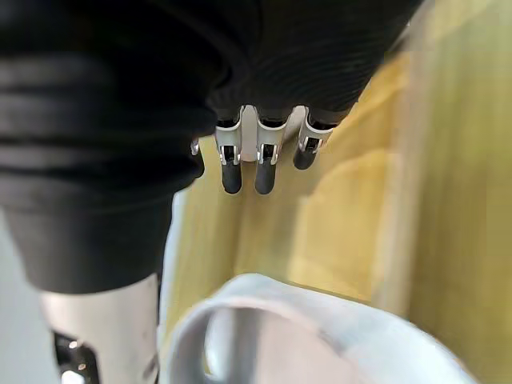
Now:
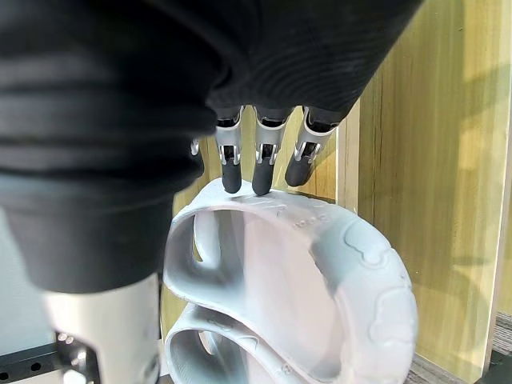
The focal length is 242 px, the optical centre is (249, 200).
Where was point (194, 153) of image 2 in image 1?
on the gripper
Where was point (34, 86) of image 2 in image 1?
on the gripper
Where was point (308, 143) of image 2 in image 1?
on the gripper
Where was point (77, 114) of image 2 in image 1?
on the gripper
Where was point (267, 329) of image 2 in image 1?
out of view
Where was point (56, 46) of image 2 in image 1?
on the gripper
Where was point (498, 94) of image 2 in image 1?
out of view
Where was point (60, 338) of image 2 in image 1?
on the gripper
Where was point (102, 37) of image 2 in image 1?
on the gripper
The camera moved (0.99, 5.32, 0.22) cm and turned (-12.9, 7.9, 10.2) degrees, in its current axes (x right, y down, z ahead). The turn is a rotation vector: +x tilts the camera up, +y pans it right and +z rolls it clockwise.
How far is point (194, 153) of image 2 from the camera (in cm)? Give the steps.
Same point in image 1: it moves with the camera, so can't triangulate
Estimated depth: about 6.0 cm
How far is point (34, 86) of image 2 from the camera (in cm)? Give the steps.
Same point in image 1: it moves with the camera, so can't triangulate
Estimated depth: about 3.5 cm
